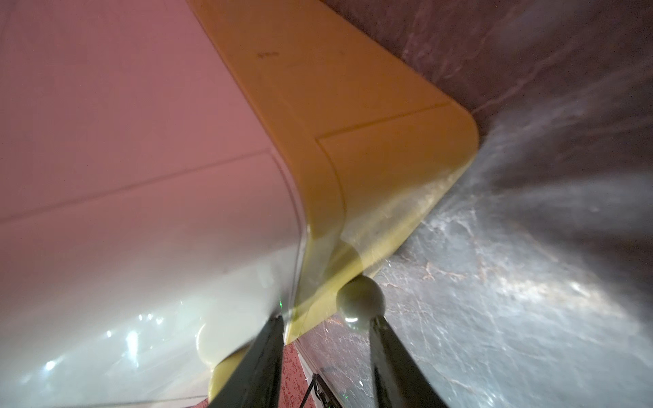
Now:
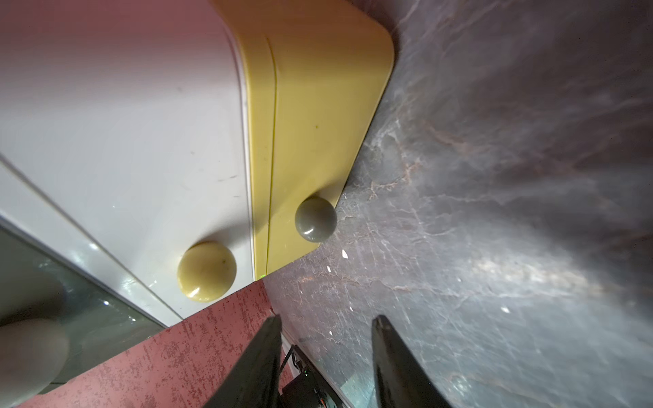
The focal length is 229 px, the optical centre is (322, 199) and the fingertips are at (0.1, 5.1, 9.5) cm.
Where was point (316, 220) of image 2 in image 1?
[361, 306]
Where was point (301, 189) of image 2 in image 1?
[346, 276]
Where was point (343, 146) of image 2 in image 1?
[400, 232]
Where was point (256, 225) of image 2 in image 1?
[294, 318]
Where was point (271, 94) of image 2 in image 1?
[334, 232]
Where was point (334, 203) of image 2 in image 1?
[376, 272]
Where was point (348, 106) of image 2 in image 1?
[412, 203]
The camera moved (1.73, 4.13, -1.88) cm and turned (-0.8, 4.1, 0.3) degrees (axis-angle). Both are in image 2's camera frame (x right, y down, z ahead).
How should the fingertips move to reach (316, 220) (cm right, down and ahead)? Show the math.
Same point in image 1: (361, 306)
Lens distortion: small
With the camera's turn undone = (361, 306) rotated by (0.8, -4.1, -0.3) degrees = (345, 301)
Disparity in y = 301 - 220 = 81 px
Pixels from centre = 301 - 199 = 102 px
Depth = (focal length * move down - pixels from centre * move ahead) / disparity = (229 * 4.13 - 102 * (-1.88)) / 81 = (945.77 - (-191.76)) / 81 = 1137.53 / 81 = 14.0 cm
Right of the camera = (x - centre x) * depth / focal length = (316 - 322) * 14.0 / 229 = -0.4 cm
Down from the camera = (y - centre y) * depth / focal length = (220 - 199) * 14.0 / 229 = 1.3 cm
From the fingertips = (right, down, depth) - fingertips = (-0.4, 1.3, 14.0) - (0.1, 5.1, 9.5) = (-0.5, -3.8, 4.5) cm
Would closing now pinch that exact spot? no
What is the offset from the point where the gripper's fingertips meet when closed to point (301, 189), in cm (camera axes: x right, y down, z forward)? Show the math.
Same point in image 1: (346, 276)
Lens distortion: small
With the camera's turn undone = (346, 276) rotated by (0.8, -4.1, -0.3) degrees = (330, 272)
Disparity in y = 272 - 189 = 83 px
Pixels from centre = 272 - 199 = 73 px
Depth = (focal length * move down - pixels from centre * move ahead) / disparity = (229 * 4.13 - 73 * (-1.88)) / 83 = (945.77 - (-137.24)) / 83 = 1083.01 / 83 = 13.0 cm
Right of the camera = (x - centre x) * depth / focal length = (301 - 322) * 13.0 / 229 = -1.2 cm
Down from the camera = (y - centre y) * depth / focal length = (189 - 199) * 13.0 / 229 = -0.6 cm
From the fingertips = (right, down, depth) - fingertips = (-1.2, -0.6, 13.0) - (0.1, 5.1, 9.5) = (-1.3, -5.7, 3.5) cm
Would closing now pinch that exact spot? no
